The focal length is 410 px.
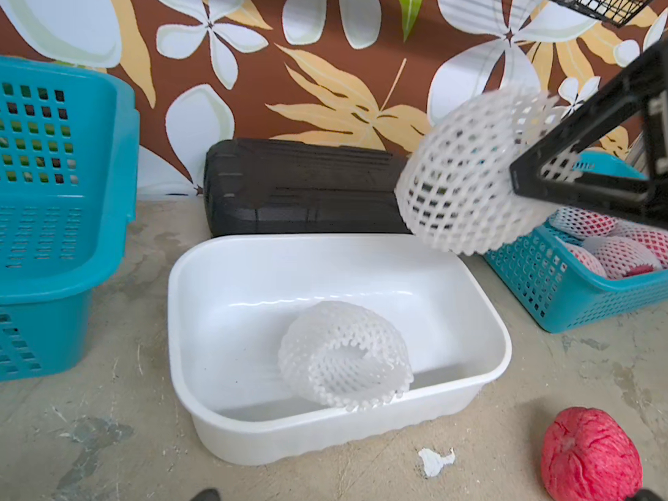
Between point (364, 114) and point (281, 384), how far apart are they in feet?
1.074

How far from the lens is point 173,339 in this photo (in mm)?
268

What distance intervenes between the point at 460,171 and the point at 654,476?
0.324m

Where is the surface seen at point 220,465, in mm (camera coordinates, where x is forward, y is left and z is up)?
(280, 70, -131)

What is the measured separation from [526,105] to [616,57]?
1.697 ft

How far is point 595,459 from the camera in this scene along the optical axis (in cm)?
24.7

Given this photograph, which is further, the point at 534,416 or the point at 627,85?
the point at 534,416

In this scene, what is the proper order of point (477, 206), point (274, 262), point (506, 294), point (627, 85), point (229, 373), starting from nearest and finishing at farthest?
point (627, 85)
point (477, 206)
point (229, 373)
point (274, 262)
point (506, 294)

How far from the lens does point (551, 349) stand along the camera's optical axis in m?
0.404

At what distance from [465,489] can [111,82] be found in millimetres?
429

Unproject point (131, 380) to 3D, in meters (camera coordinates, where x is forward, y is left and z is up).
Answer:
(0.320, 0.135, -0.086)

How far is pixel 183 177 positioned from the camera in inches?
20.36

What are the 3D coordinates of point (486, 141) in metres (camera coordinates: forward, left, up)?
(0.212, -0.082, 0.054)

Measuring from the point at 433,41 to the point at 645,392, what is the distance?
0.443 meters

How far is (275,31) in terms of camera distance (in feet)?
1.474

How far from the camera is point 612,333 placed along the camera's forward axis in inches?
17.39

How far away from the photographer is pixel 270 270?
36.9cm

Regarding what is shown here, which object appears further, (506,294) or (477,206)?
(506,294)

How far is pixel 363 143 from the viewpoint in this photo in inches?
21.47

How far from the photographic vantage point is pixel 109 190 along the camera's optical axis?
299 millimetres

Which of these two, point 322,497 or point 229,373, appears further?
point 229,373

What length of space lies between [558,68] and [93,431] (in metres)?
0.632

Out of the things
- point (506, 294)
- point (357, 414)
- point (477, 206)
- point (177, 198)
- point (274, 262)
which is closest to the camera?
point (477, 206)
